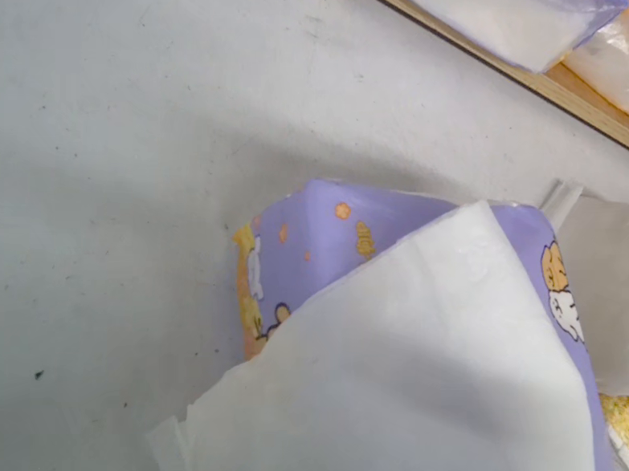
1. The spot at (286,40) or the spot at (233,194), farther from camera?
spot at (286,40)
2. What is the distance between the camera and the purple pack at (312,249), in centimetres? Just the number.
13.2
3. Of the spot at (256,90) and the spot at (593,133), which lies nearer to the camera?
spot at (256,90)
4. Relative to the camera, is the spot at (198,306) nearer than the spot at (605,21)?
Yes.
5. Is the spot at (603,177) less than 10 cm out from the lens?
No.
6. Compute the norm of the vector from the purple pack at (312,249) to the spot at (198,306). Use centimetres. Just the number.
5.5
